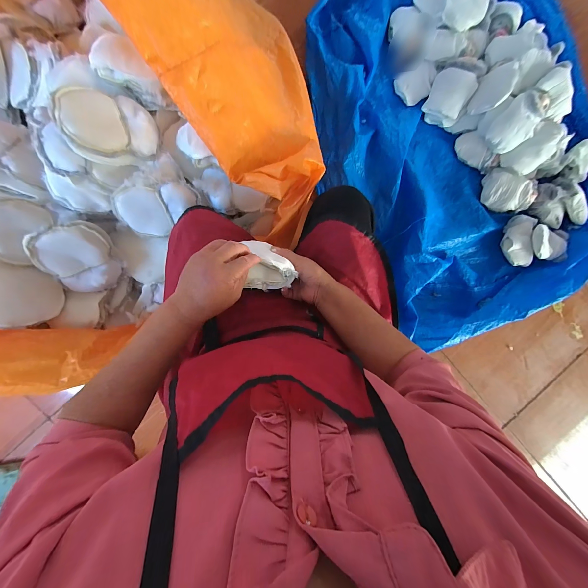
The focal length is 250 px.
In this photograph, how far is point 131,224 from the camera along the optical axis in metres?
0.59

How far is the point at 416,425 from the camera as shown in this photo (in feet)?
0.71

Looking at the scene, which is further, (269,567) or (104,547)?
(104,547)

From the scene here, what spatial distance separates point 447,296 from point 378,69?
0.82 metres

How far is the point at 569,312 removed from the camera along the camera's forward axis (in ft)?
3.19

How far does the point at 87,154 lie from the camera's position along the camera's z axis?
487mm

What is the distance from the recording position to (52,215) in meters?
0.53

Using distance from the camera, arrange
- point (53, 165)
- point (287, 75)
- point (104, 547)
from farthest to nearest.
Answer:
point (287, 75), point (53, 165), point (104, 547)

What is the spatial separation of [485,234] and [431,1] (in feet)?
2.52

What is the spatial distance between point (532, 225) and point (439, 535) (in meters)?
1.08

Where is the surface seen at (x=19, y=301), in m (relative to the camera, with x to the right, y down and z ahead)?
(-0.577, 0.016, 0.518)

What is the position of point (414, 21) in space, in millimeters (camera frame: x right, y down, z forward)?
(400, -900, 816)

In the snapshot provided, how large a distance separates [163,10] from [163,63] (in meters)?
0.07

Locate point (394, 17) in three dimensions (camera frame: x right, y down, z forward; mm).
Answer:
(342, -940, 840)

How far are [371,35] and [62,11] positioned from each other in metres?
0.90

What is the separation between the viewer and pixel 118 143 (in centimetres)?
50.6

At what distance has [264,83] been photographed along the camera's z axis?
0.55 m

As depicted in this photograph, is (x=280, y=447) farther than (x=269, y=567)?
Yes

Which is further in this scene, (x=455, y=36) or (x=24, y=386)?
(x=455, y=36)

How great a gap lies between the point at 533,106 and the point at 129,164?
1091mm

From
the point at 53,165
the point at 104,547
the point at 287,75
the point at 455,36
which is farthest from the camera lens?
the point at 455,36

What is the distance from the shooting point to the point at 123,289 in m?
0.66

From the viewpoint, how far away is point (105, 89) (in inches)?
20.79
